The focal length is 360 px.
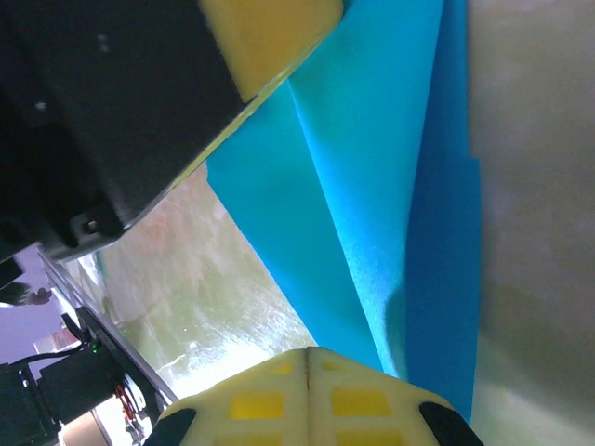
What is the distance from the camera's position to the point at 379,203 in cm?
9.4

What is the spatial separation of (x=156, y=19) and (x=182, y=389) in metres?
0.27

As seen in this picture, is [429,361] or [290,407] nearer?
[290,407]

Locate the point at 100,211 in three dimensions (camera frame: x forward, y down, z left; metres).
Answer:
(0.077, -0.003, 0.043)

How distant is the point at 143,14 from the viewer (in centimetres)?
6.1

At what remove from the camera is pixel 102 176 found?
0.07 metres

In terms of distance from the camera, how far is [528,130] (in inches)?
2.71

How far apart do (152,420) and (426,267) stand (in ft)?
1.17

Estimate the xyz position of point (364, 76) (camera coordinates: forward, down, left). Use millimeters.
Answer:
(85, -35, -15)

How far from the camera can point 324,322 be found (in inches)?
5.07

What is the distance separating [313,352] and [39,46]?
81mm

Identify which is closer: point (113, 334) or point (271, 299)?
point (271, 299)

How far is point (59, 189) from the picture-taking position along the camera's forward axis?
0.252ft

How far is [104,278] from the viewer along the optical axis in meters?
0.34

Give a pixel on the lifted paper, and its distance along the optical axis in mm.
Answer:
(372, 186), 93 mm

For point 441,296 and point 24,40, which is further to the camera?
point 441,296

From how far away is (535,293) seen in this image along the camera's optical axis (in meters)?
0.08
